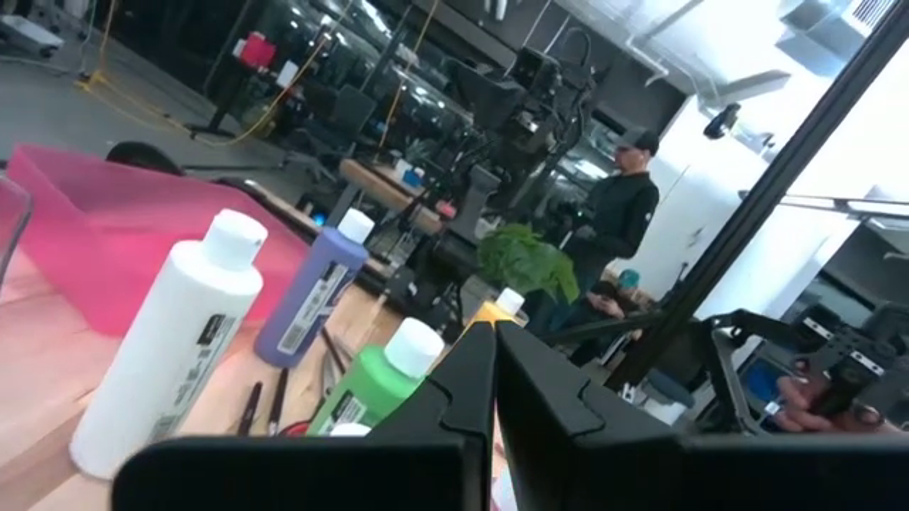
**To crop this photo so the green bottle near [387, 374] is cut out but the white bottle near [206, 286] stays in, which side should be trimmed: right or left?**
right

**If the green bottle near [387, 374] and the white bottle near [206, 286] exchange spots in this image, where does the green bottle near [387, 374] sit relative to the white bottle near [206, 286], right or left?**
left

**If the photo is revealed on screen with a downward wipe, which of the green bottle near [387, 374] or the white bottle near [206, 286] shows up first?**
the white bottle

